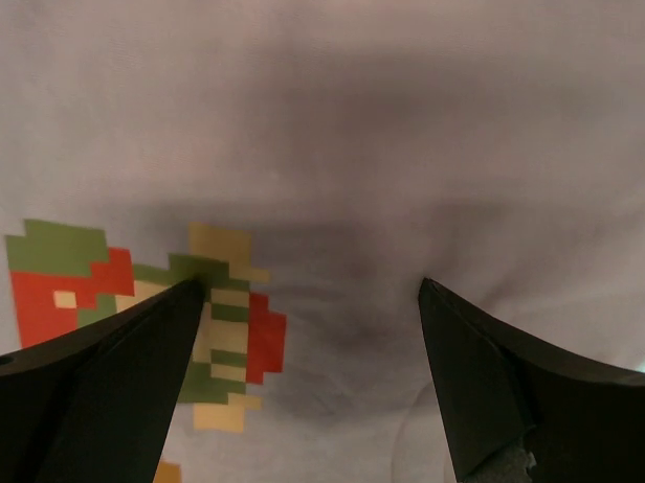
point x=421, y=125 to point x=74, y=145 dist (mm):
110
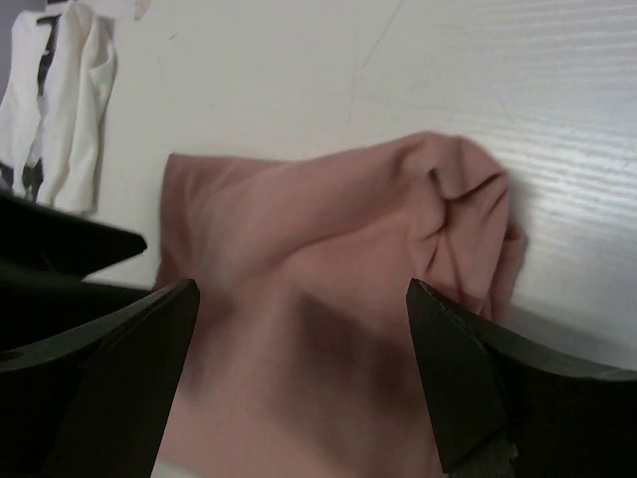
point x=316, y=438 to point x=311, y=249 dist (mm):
94
